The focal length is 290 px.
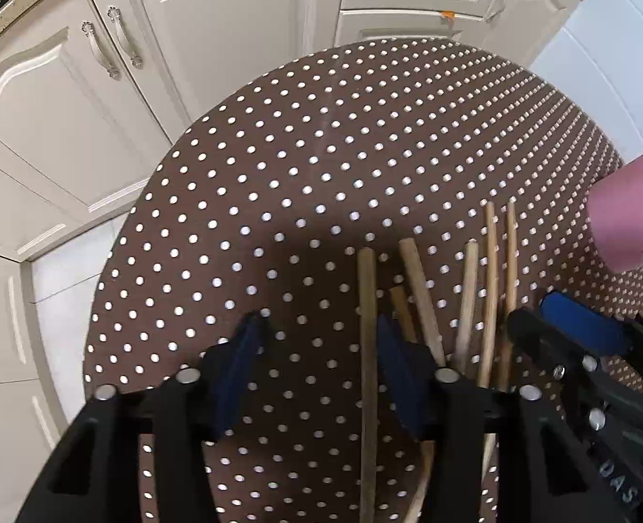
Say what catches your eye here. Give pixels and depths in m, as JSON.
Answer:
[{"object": "dotted bench", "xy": [364, 142], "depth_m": 0.146}]

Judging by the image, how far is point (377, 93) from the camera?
0.154m

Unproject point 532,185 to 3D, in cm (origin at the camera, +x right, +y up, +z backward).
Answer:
(14.0, 4.8, -15.3)

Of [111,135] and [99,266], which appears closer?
[111,135]

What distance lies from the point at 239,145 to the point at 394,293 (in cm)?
10.6

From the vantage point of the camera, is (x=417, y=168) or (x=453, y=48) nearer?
(x=417, y=168)

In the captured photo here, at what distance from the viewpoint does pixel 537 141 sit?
16.3 centimetres

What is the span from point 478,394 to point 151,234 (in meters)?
0.148

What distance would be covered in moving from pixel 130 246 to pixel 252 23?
0.468 metres

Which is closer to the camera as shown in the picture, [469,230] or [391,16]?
[469,230]

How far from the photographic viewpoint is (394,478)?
11.3cm

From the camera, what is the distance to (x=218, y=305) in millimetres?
124

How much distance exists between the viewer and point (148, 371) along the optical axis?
11.4cm

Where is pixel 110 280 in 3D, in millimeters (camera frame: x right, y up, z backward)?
(-106, -11, -120)

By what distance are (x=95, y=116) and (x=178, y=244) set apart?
20.90 inches

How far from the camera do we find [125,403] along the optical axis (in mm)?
67

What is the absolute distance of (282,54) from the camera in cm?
47.3

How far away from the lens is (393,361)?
0.094m
